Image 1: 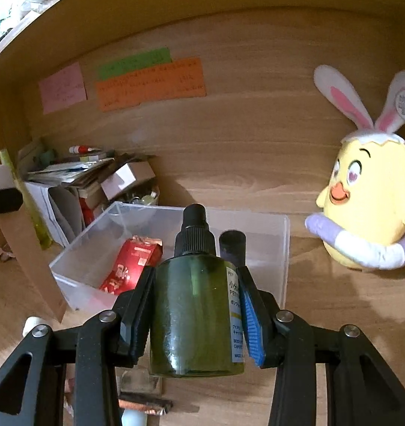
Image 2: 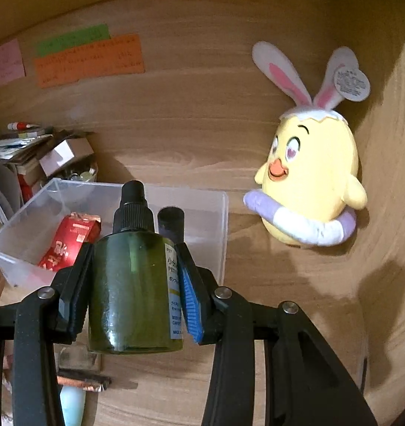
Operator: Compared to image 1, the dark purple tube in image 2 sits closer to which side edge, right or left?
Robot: left
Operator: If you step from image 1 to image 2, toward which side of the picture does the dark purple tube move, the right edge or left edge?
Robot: left edge
